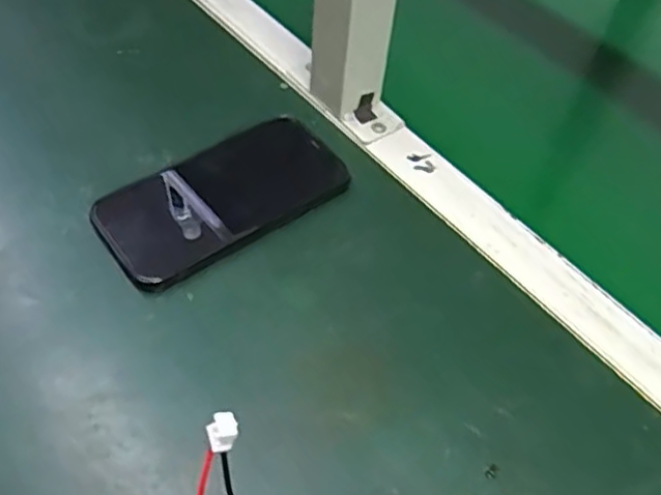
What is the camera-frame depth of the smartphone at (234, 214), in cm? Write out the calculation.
Edge pixels: (111, 253), (321, 140)
Actual size parallel to the image plane ≈ 15.4 cm
Size in the image = √((321 - 111)² + (253 - 140)²) = 238 px
Focal length ≈ 700 px
Depth = focal length · actual size / size in the image = 700 · 15.4 / 238 = 45.3 cm
